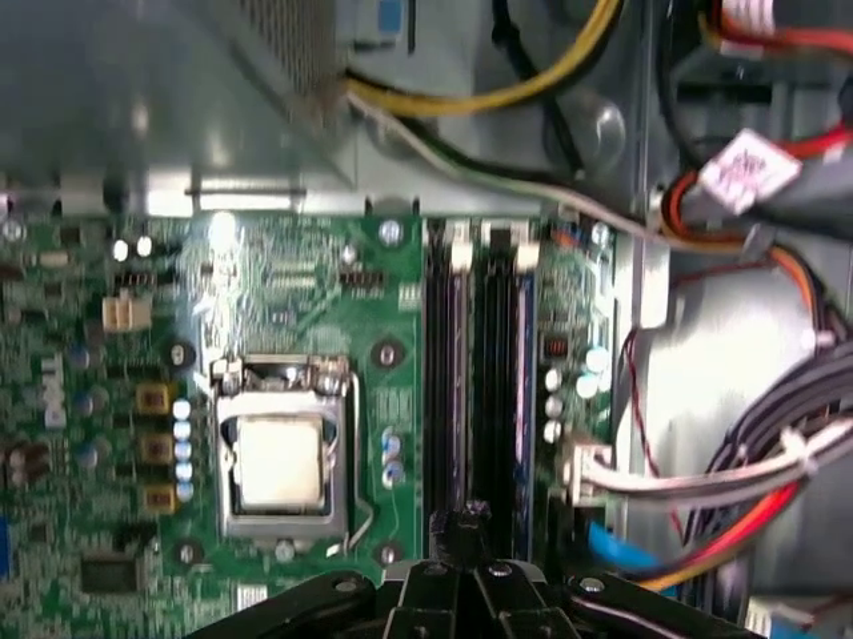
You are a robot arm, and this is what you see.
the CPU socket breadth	5 cm
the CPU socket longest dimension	7 cm
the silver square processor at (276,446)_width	3 cm
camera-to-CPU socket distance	19 cm
